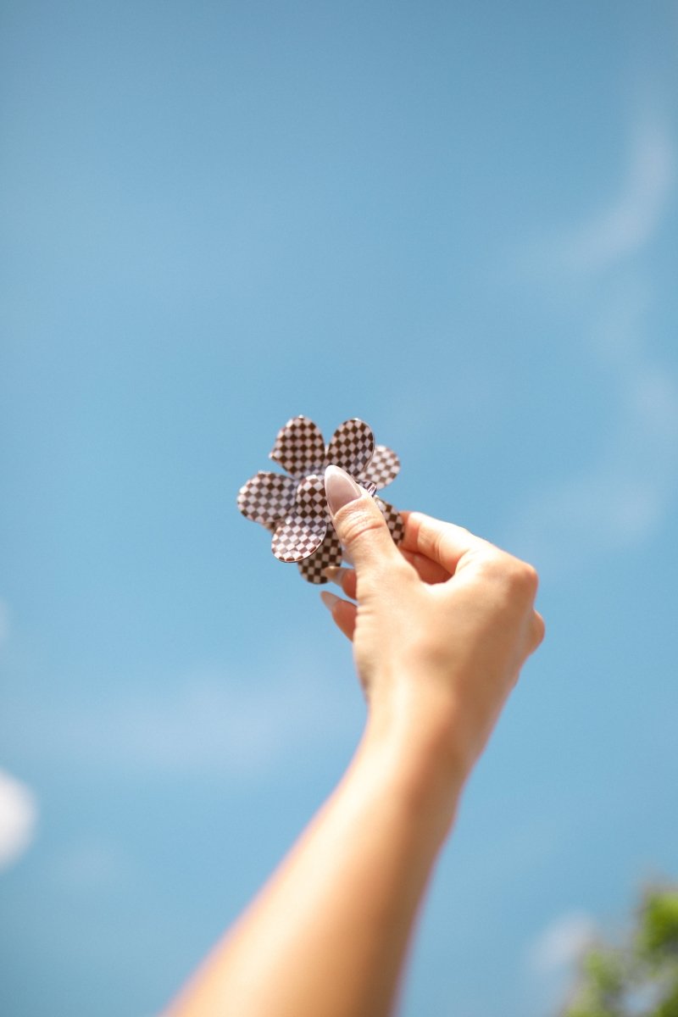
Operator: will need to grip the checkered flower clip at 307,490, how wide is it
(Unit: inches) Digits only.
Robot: 2.6
